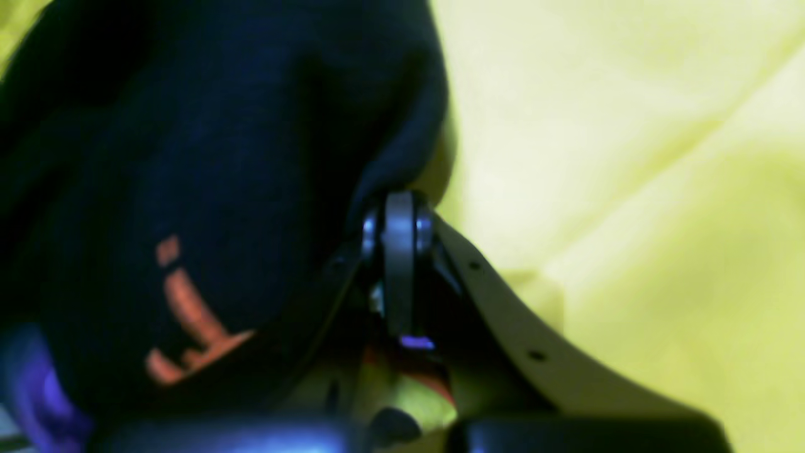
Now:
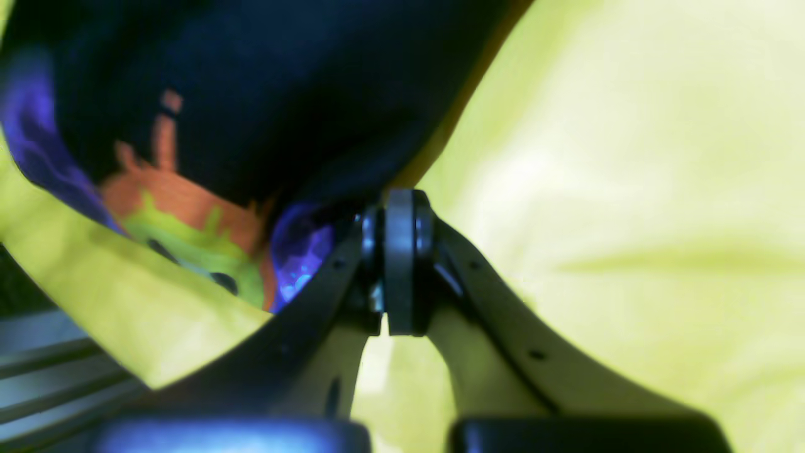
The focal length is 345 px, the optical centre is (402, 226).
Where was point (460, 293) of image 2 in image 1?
on the gripper
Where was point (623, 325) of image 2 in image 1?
out of view
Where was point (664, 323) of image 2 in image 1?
out of view
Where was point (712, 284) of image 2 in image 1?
out of view
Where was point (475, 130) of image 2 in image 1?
hidden
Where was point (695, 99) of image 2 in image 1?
out of view
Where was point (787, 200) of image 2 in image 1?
out of view
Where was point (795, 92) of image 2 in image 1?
out of view
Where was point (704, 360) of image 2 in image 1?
out of view
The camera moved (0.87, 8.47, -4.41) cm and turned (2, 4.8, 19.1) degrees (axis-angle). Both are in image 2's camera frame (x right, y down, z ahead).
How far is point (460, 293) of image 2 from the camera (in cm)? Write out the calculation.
Same point in image 1: it moves with the camera, so can't triangulate
Estimated depth ≈ 7.5 cm
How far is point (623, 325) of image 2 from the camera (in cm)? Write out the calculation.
Same point in image 1: out of view, so can't triangulate
Estimated depth ≈ 15.0 cm
